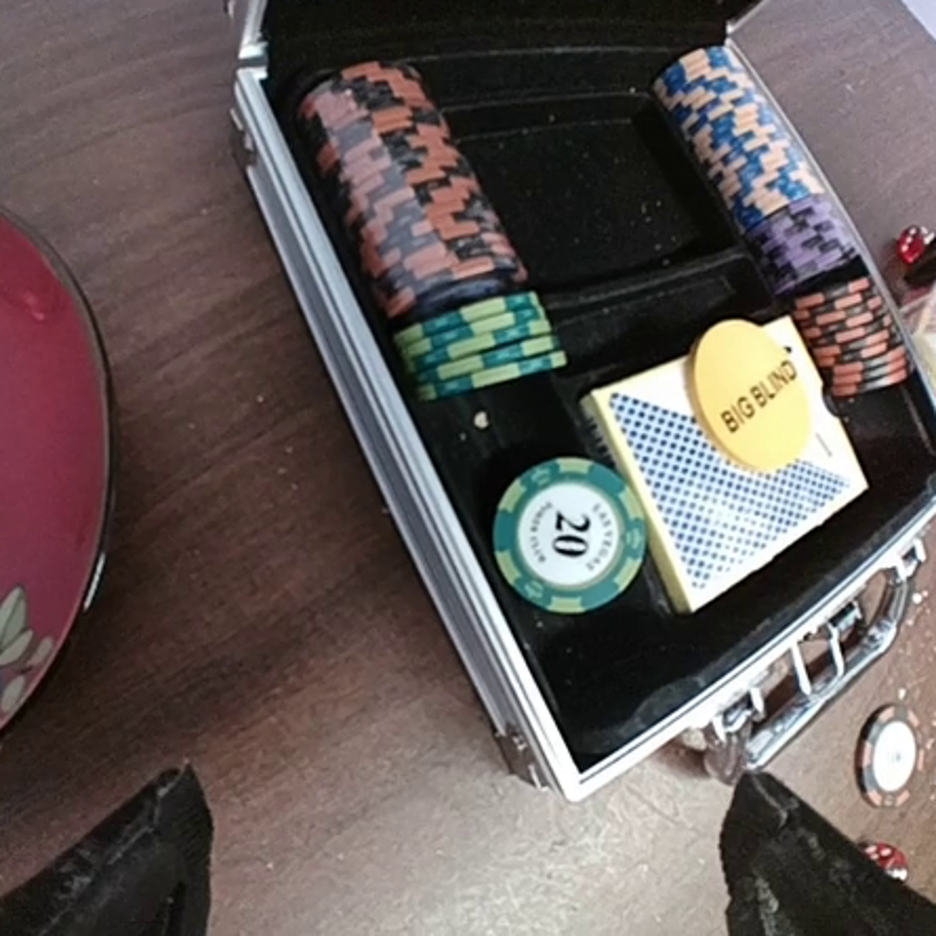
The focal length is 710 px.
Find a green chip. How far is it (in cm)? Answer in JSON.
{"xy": [571, 531], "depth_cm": 17.9}
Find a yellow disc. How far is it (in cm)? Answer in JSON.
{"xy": [747, 394], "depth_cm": 19.6}
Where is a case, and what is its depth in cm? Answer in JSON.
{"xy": [537, 32], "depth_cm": 20.0}
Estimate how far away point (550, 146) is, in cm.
23.1
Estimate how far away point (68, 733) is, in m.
0.142
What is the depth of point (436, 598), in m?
0.175
